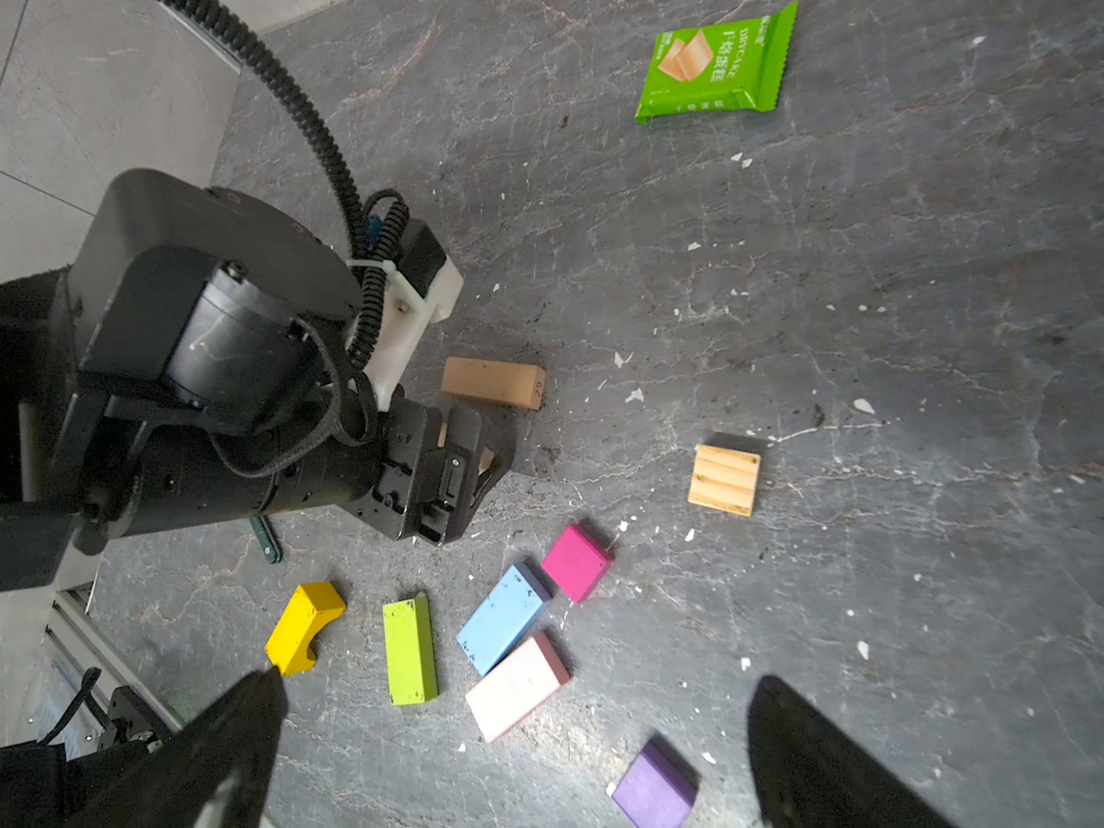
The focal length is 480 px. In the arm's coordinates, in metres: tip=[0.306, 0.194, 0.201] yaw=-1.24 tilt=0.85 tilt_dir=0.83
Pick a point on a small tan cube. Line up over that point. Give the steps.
Small tan cube: pixel (725, 470)
Going straight down, the gripper lands at: (680, 605)
Gap right in the picture ≈ 0.031 m
Gap up in the picture ≈ 0.063 m
Picture right, in the arm's axes = (cos(yaw), sin(yaw)) = (cos(-1.24), sin(-1.24)) = (0.325, -0.946)
Picture up, in the arm's axes = (-sin(yaw), cos(yaw)) = (0.946, 0.325)
Move = gap right * picture right + gap up * picture up = 0.031 * (0.325, -0.946) + 0.063 * (0.946, 0.325) = (0.070, -0.009) m
New position = tip + move = (0.306, 0.194) + (0.070, -0.009) = (0.376, 0.185) m
Length of the move = sqrt(0.070^2 + (-0.009)^2) = 0.071 m
Lined up before moving (within 0.02 m)? 0.071 >= 0.02, so no
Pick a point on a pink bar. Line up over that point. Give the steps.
Pink bar: pixel (531, 675)
Going straight down, the gripper lands at: (680, 605)
Gap right in the picture ≈ -0.083 m
Gap up in the picture ≈ -0.037 m
Picture right, in the arm's axes = (cos(yaw), sin(yaw)) = (cos(-1.24), sin(-1.24)) = (0.325, -0.946)
Picture up, in the arm's axes = (-sin(yaw), cos(yaw)) = (0.946, 0.325)
Move = gap right * picture right + gap up * picture up = -0.083 * (0.325, -0.946) + (-0.037) * (0.946, 0.325) = (-0.062, 0.066) m
New position = tip + move = (0.306, 0.194) + (-0.062, 0.066) = (0.244, 0.260) m
Length of the move = sqrt((-0.062)^2 + 0.066^2) = 0.091 m
Lined up before moving (within 0.02 m)? 0.091 >= 0.02, so no
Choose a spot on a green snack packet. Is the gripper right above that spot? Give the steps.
Green snack packet: pixel (716, 67)
Going straight down, the gripper lands at: (680, 605)
Gap right in the picture ≈ 0.051 m
Gap up in the picture ≈ 0.285 m
Picture right, in the arm's axes = (cos(yaw), sin(yaw)) = (cos(-1.24), sin(-1.24)) = (0.325, -0.946)
Picture up, in the arm's axes = (-sin(yaw), cos(yaw)) = (0.946, 0.325)
Move = gap right * picture right + gap up * picture up = 0.051 * (0.325, -0.946) + 0.285 * (0.946, 0.325) = (0.286, 0.044) m
New position = tip + move = (0.306, 0.194) + (0.286, 0.044) = (0.592, 0.238) m
Length of the move = sqrt(0.286^2 + 0.044^2) = 0.289 m
Lined up (within 0.02 m)? 0.289 >= 0.02, so no
